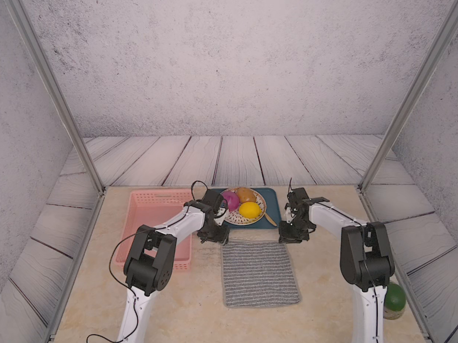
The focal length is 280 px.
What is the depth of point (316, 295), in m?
0.917
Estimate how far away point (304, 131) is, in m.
1.067
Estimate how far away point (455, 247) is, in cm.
80.2
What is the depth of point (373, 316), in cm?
61.6
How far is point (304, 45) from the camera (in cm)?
84.3
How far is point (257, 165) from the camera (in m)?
1.184
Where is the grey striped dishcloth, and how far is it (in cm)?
(256, 274), 95.8 cm
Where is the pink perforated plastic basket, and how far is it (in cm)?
(153, 206), 115.3 cm
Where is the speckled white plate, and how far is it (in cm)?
(234, 217), 111.3 cm
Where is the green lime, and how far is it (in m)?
(395, 298), 0.853 m
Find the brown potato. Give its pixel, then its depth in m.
(246, 194), 1.138 m
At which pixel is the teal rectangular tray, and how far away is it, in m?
(272, 196), 1.185 m
